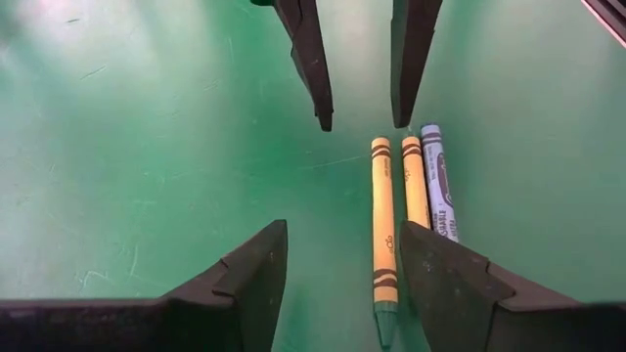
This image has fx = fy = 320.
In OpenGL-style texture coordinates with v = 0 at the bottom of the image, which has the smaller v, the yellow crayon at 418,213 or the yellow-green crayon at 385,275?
the yellow-green crayon
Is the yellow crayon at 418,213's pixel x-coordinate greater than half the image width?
yes
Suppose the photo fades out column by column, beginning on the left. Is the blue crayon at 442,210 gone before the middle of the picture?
no
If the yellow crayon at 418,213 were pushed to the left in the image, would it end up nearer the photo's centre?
yes
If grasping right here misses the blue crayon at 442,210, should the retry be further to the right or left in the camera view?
right
